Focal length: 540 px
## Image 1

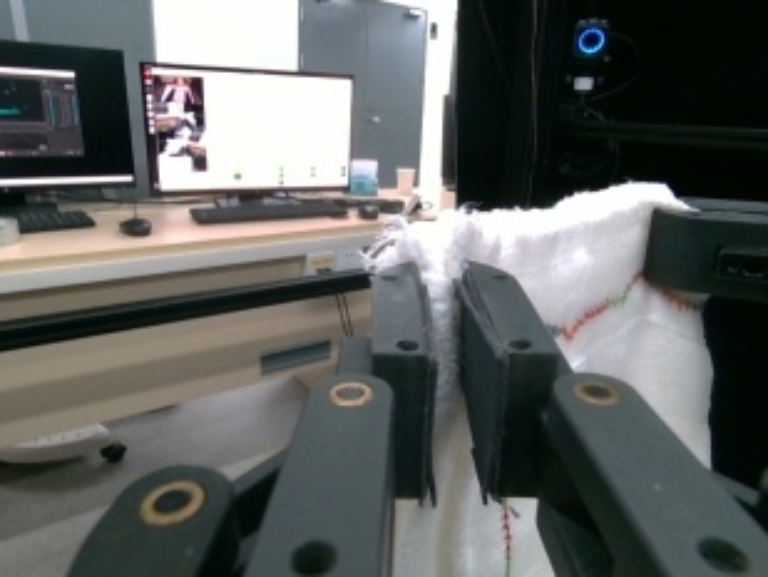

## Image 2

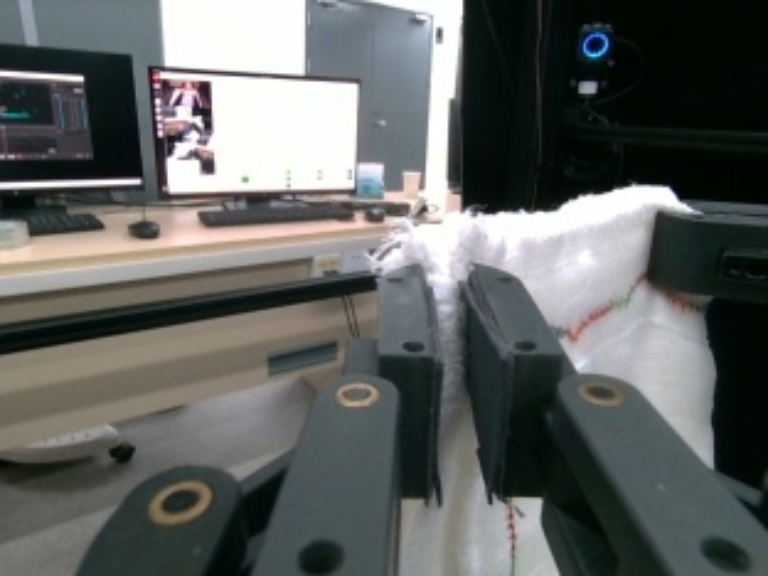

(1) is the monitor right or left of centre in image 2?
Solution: left
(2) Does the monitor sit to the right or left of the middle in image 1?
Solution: left
